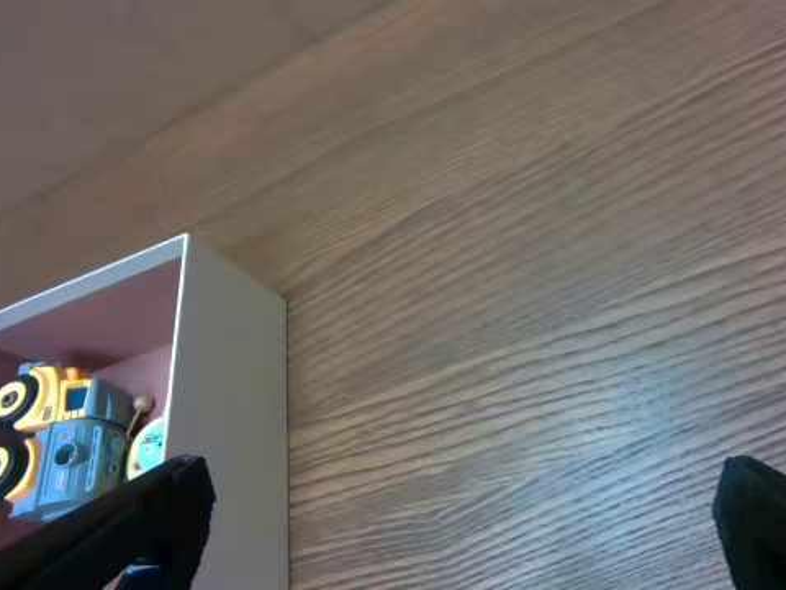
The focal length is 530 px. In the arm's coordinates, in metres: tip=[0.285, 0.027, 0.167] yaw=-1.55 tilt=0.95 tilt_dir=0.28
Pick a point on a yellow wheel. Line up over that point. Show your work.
Yellow wheel: pixel (13, 399)
Where the gripper would land: (584, 536)
Gap right in the picture ≈ -0.341 m
Gap up in the picture ≈ 0.078 m
Picture right, in the arm's axes = (cos(yaw), sin(yaw)) = (cos(-1.55), sin(-1.55)) = (0.021, -1.000)
Picture up, in the arm's axes = (-sin(yaw), cos(yaw)) = (1.000, 0.021)
Move = gap right × picture right + gap up × picture up = -0.341 × (0.021, -1.000) + 0.078 × (1.000, 0.021) = (0.071, 0.343) m
New position = tip + move = (0.285, 0.027) + (0.071, 0.343) = (0.356, 0.370) m
Distance to move = √(0.071² + 0.343²) = 0.350 m
Lined up to begin with (within 0.02 m)? 0.350 ≥ 0.02, so no
